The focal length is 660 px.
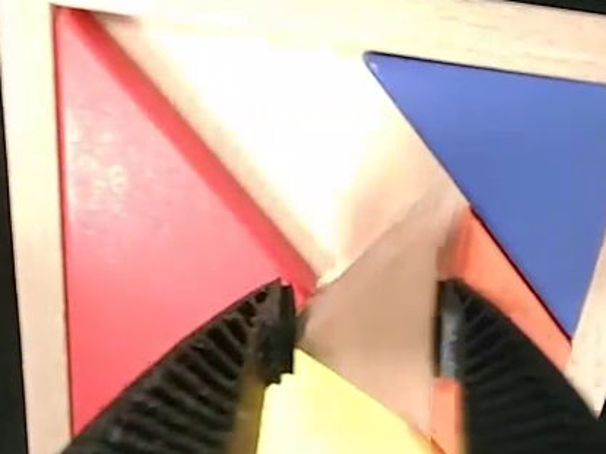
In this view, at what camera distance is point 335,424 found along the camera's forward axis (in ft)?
0.493

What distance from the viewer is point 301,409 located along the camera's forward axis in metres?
0.150

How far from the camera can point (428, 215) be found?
125 mm

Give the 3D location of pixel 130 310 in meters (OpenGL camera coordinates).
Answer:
(-0.037, -0.018, -0.146)

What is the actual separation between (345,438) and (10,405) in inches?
3.25

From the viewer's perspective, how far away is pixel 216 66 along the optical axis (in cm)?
12.6

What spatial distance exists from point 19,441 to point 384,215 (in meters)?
0.111

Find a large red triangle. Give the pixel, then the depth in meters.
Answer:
(142,238), 0.139 meters

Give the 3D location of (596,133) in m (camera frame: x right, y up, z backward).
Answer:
(0.052, 0.017, -0.115)

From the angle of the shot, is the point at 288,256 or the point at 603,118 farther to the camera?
the point at 288,256

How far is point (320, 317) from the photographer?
0.125 metres

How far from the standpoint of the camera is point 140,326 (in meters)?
0.147

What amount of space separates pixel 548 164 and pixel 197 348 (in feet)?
0.230

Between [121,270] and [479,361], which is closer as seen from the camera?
[479,361]

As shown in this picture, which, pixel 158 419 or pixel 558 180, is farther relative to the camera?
pixel 558 180

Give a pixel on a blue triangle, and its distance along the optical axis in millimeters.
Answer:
[522,151], 119 millimeters

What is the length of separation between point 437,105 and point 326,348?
0.163 ft

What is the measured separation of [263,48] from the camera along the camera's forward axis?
0.404ft

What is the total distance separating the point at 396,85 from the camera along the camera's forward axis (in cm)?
11.8

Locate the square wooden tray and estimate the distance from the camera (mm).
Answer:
[330, 5], 115 mm
